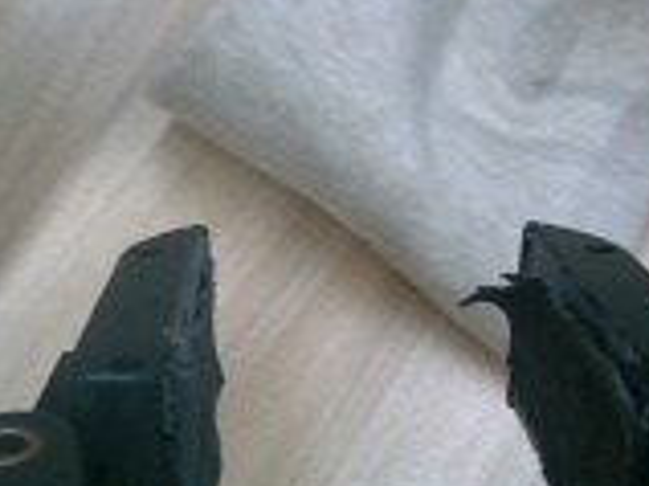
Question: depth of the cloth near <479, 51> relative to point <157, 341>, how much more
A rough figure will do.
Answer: Approximately 84 mm.

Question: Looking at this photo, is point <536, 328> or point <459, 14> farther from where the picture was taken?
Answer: Point <459, 14>.

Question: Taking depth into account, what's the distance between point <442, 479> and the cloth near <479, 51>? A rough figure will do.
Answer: Approximately 79 mm.

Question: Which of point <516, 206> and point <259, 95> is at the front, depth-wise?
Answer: Point <259, 95>.

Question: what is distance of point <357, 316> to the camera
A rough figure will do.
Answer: Approximately 163 mm.

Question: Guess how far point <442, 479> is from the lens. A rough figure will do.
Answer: Approximately 159 mm.

